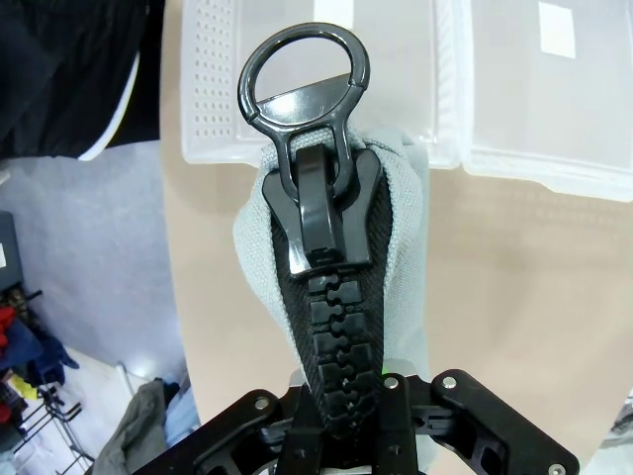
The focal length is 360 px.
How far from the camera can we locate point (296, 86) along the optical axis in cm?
30.7

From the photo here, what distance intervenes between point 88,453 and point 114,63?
12.435 ft

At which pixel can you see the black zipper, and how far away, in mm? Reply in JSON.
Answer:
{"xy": [332, 298], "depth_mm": 91}

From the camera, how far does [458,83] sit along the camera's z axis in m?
0.214

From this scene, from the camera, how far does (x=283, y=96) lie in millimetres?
101

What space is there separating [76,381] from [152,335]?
120.5cm

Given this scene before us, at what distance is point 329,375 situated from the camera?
89 mm

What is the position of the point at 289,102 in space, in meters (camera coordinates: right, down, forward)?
(-0.009, -0.041, 0.100)

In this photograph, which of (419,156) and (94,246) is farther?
(94,246)

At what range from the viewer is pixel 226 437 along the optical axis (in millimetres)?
85

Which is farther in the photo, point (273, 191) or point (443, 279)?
point (443, 279)

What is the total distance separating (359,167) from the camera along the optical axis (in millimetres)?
102

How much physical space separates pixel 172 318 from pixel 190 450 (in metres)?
1.734

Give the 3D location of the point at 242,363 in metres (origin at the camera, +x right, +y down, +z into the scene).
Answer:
(-0.094, 0.149, 0.420)

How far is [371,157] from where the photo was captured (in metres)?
0.103

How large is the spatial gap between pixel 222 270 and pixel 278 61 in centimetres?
22.6

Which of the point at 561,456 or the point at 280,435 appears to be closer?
the point at 561,456

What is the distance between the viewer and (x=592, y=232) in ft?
0.917
